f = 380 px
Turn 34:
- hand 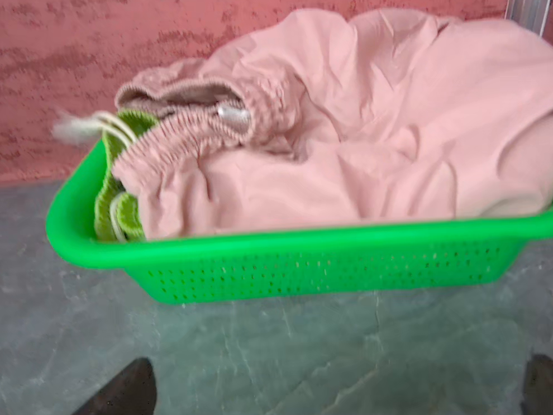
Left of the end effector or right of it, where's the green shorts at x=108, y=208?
left
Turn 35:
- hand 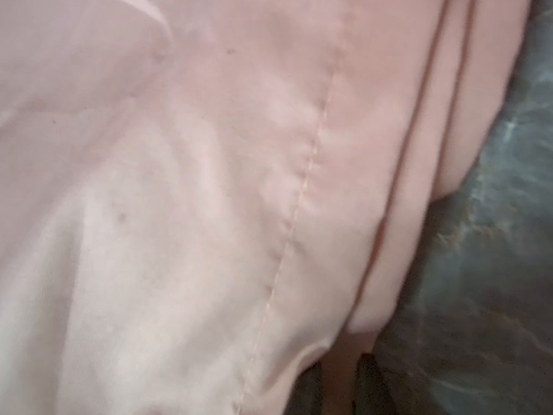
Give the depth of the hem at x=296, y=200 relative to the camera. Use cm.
8
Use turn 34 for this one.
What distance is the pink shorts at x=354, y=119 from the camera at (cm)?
36
